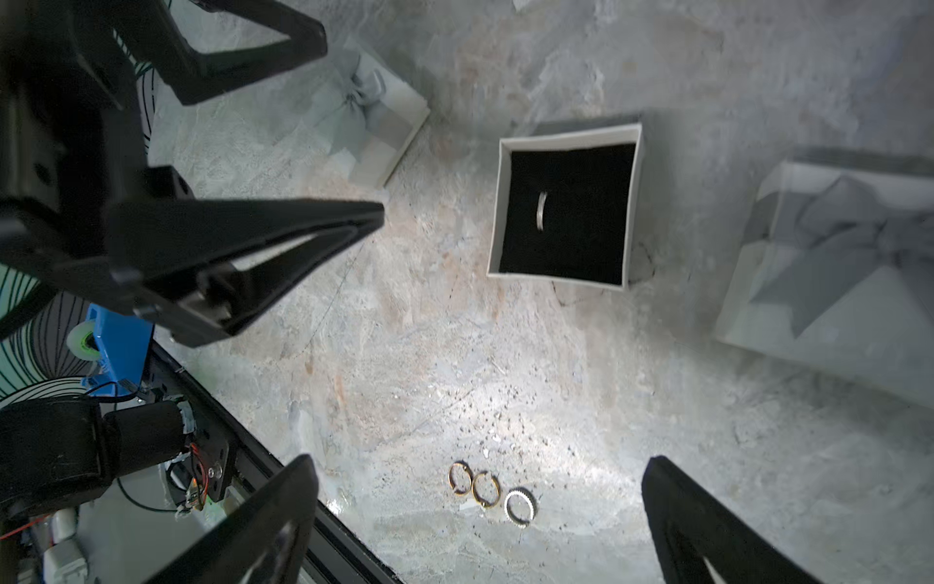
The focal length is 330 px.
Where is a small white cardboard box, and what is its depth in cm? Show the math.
Location: (618, 135)
Edge pixels: (496, 193), (635, 207)
Size in the image = √((635 - 496)² + (207 - 193)²) = 140 px
Actual size ≈ 7.8 cm
Distance = focal length · actual size / size in the image = 330 · 7.8 / 140 = 18.4 cm
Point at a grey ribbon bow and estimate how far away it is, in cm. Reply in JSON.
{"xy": [857, 236], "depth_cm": 12.2}
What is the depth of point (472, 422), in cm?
22.4
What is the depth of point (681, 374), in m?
0.17
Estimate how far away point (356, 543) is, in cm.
26.8
